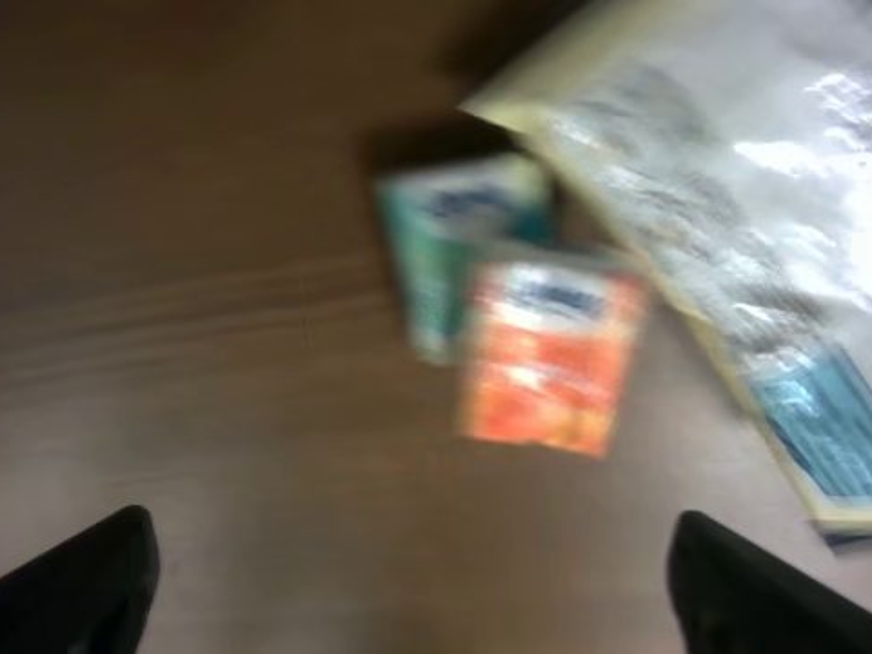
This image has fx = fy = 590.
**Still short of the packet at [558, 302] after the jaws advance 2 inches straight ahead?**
Yes

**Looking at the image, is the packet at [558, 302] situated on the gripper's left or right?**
Right

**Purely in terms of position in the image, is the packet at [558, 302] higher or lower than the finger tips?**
Higher

